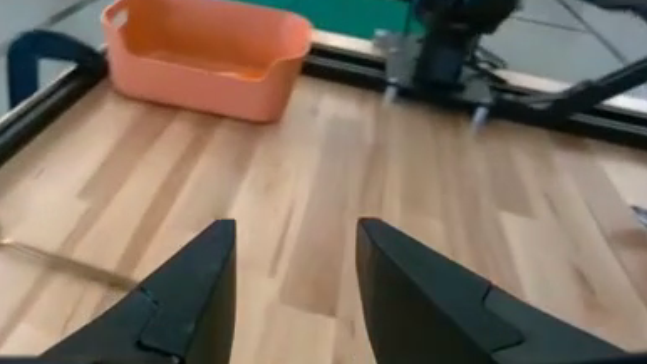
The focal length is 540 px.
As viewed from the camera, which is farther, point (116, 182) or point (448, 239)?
point (448, 239)

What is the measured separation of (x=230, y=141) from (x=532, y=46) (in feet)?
11.85

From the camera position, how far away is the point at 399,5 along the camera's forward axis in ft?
5.08

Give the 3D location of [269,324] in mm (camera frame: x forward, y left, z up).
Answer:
(340, 35, -88)

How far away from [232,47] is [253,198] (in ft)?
0.82

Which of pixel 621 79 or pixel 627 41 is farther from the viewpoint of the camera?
pixel 627 41

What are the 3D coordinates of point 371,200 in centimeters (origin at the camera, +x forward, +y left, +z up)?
(47.8, -3.9, -1.5)

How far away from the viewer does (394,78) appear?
2.175 feet

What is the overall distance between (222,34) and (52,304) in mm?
392

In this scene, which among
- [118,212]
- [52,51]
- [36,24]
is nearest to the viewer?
[118,212]

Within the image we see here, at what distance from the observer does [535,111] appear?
67.3 centimetres

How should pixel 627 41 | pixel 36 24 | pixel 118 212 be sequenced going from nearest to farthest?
pixel 118 212 → pixel 36 24 → pixel 627 41

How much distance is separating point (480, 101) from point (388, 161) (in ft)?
0.60

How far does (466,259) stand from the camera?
44.0cm

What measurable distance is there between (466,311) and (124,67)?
0.50 meters

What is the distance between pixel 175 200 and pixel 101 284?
4.02 inches

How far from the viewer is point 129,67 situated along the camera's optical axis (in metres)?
0.51

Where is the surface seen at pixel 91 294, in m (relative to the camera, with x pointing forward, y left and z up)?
(0.324, 0.143, -0.070)

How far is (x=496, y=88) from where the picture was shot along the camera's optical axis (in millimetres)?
695

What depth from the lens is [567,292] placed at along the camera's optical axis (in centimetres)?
43.2

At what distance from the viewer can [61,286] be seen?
0.32 m

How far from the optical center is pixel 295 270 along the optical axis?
15.17 inches

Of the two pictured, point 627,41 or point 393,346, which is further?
point 627,41
